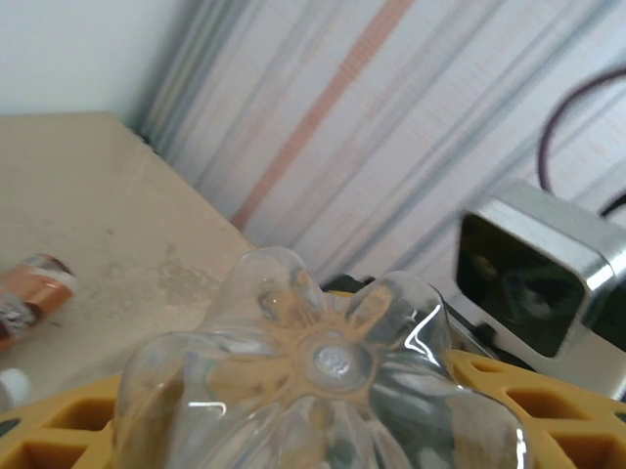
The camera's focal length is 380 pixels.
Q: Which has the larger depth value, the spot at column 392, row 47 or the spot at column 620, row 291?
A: The spot at column 392, row 47.
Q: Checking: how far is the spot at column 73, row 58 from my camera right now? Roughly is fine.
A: 60 centimetres.
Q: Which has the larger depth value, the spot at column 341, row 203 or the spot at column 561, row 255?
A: The spot at column 341, row 203.
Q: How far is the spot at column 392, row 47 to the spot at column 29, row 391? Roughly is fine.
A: 64 centimetres.
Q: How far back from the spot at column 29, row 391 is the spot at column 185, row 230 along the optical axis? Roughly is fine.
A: 28 centimetres.
